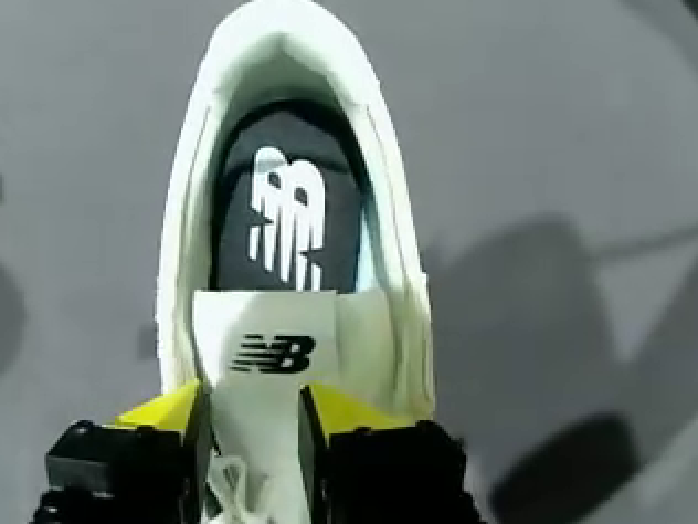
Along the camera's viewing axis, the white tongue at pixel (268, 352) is 12.4 centimeters out.
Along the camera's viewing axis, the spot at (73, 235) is 21.4 centimeters out.
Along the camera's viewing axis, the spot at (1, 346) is 20.4 centimeters out.
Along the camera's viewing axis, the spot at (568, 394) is 23.7 centimeters out.
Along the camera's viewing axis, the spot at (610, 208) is 24.7 centimeters out.
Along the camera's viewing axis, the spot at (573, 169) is 24.6 centimeters out.
